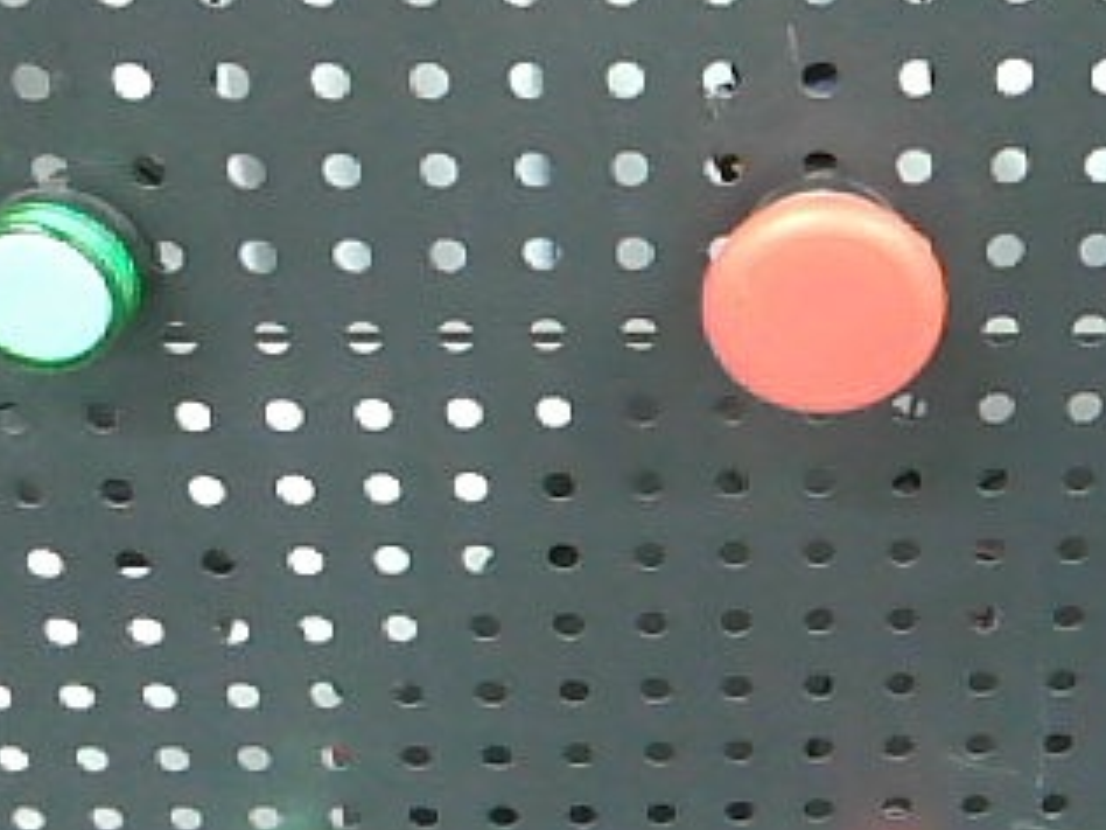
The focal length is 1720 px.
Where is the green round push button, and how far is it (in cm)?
(43, 281), 28.0 cm
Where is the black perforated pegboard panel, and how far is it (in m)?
(456, 337), 0.299 m
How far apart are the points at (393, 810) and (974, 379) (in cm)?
15.1
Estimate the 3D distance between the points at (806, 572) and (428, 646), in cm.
7.4
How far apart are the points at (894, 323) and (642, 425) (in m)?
0.059
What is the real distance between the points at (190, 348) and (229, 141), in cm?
4.1
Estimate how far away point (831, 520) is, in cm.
31.8
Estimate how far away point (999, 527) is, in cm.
31.8
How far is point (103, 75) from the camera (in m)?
0.278
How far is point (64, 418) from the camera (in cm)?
30.6
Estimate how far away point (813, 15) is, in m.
0.275
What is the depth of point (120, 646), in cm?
32.9
